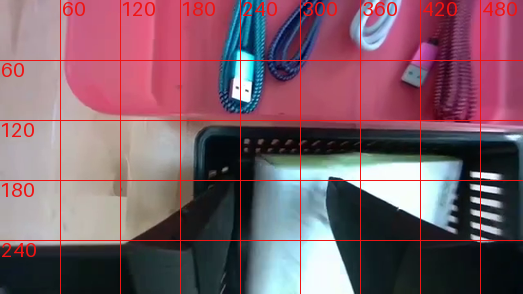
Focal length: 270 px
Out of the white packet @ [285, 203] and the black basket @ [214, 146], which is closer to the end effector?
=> In the comparison of the white packet @ [285, 203] and the black basket @ [214, 146], the gripper's nearest is the white packet.
